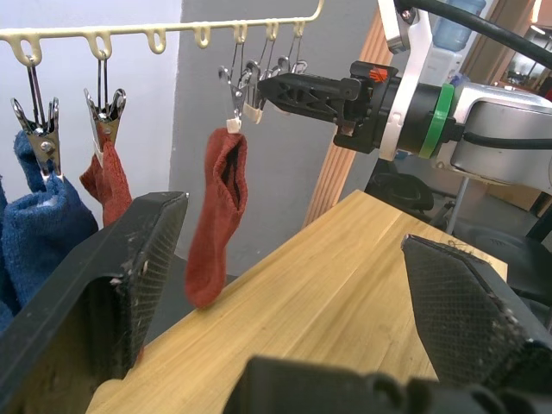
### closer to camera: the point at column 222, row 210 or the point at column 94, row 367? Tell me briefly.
That would be the point at column 94, row 367.

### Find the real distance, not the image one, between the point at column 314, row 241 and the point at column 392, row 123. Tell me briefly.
Around 31.8 cm.

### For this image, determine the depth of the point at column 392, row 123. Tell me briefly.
Around 21.9 cm.

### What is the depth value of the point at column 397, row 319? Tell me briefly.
Its depth is about 38.9 cm.

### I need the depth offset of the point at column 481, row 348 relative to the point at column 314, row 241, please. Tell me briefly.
Looks like -45.2 cm.

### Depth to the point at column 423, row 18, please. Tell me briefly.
The point at column 423, row 18 sits about 20.4 cm away.

